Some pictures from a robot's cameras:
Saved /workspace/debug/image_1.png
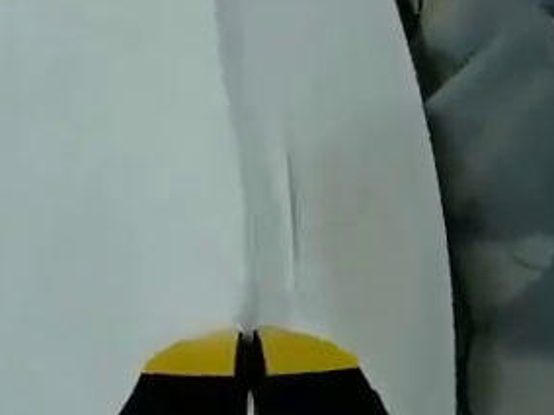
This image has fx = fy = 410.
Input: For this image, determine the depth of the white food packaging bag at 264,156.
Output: Roughly 40.6 centimetres from the viewpoint.
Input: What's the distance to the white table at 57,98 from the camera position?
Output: I'd say 45.3 centimetres.
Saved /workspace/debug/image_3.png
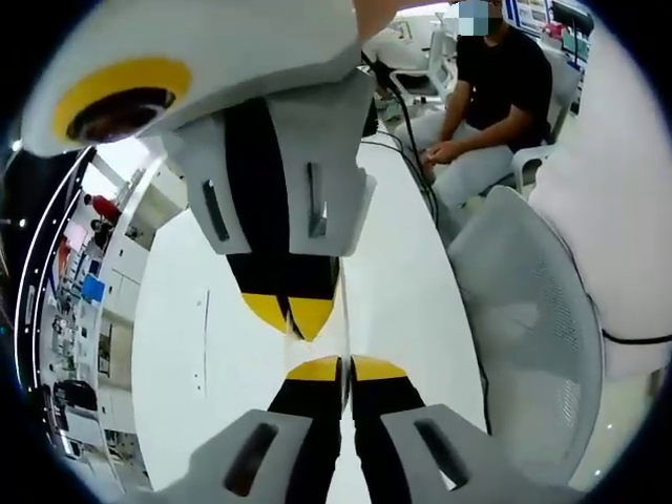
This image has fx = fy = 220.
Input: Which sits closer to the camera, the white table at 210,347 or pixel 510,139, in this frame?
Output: The white table at 210,347 is closer to the camera.
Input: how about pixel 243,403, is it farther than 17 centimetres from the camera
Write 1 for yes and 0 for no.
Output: 1
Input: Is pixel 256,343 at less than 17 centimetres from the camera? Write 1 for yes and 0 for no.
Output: 0
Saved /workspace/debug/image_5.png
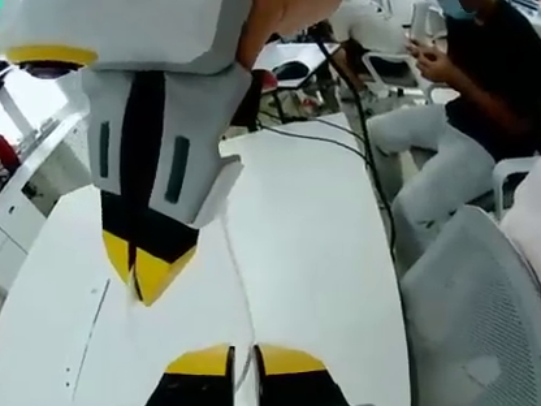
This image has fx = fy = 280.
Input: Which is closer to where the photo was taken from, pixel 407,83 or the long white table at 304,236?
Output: The long white table at 304,236, by the look of it.
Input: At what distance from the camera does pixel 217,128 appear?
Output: The camera is 9.4 centimetres from pixel 217,128.
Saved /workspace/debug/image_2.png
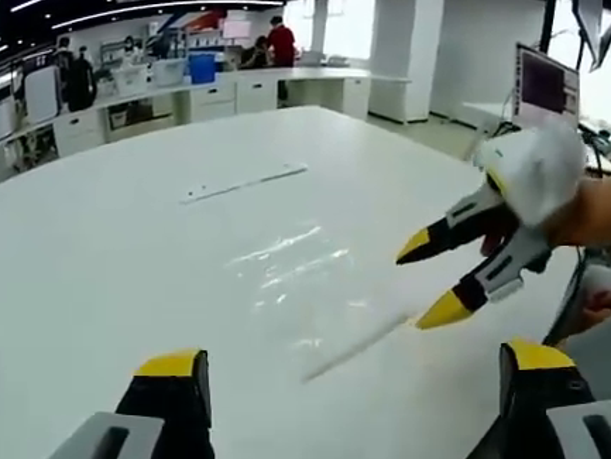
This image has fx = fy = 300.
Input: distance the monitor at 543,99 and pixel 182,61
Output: roughly 270.0 centimetres
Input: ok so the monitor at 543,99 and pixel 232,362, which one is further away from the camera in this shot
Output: The monitor at 543,99 is more distant.
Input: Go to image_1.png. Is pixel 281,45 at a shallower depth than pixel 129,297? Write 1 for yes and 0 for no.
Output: 0
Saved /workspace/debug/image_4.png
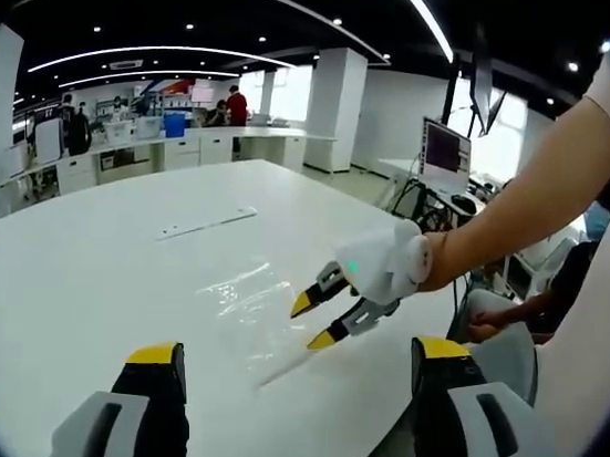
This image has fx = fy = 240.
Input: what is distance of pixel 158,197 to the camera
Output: Pixel 158,197 sits about 68.7 centimetres away.
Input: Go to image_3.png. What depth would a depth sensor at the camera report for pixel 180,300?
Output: Pixel 180,300 sits about 55.6 centimetres away.
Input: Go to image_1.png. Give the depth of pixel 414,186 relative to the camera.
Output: About 38.4 centimetres from the camera.
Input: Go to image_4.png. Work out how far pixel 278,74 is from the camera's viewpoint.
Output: Approximately 528.2 centimetres.
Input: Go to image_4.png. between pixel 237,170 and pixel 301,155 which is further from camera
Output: Pixel 301,155 is the more distant one.
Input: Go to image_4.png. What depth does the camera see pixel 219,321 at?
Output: About 32.2 centimetres.
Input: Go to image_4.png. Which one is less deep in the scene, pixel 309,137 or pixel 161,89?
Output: Pixel 309,137 is nearer the lens.
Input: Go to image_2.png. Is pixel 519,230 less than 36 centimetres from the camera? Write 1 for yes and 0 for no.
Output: 1
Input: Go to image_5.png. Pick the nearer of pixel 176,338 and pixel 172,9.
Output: Pixel 172,9.
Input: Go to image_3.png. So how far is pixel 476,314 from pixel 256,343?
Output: roughly 41.6 centimetres
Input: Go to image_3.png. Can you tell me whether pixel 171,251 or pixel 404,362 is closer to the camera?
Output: It's pixel 404,362.
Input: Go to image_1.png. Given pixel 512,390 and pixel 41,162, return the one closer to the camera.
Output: That's pixel 512,390.
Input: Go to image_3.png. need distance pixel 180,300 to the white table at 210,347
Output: Around 23.9 centimetres.
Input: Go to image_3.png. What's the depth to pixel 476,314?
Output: I'd say 31.2 centimetres.
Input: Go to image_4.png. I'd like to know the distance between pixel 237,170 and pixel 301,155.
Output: It comes to 245.0 centimetres.
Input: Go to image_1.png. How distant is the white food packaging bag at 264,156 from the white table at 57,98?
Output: Roughly 27.7 centimetres.
